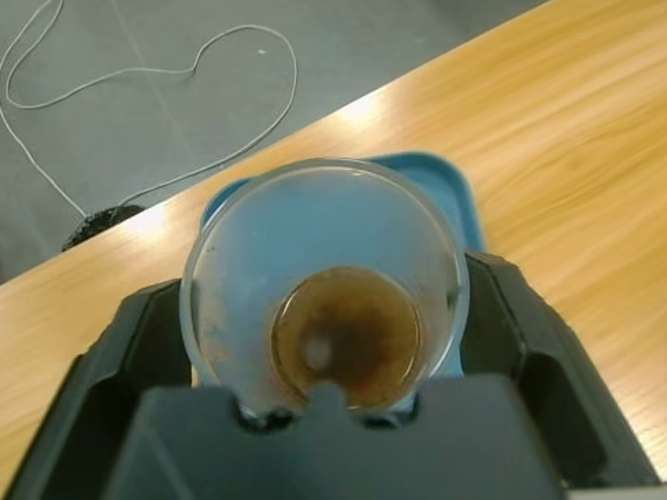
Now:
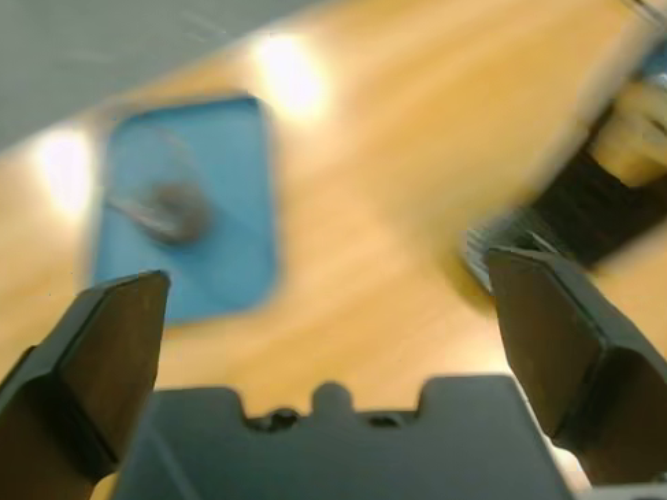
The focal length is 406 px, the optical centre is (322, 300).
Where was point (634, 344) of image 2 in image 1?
on the gripper
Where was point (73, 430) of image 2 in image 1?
on the gripper
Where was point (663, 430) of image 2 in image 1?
on the gripper
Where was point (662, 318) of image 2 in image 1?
out of view
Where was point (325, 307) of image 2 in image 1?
out of view
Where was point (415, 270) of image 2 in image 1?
out of view
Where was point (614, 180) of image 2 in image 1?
out of view
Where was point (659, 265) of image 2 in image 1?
out of view
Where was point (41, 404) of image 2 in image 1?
on the gripper
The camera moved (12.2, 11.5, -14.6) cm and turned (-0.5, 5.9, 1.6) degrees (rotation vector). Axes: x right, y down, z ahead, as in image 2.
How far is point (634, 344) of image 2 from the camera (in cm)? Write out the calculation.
Match in image 1: it moves with the camera, so can't triangulate
Depth ≈ 7.1 cm
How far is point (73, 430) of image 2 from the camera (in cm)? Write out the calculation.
Match in image 1: it moves with the camera, so can't triangulate
Depth ≈ 7.8 cm
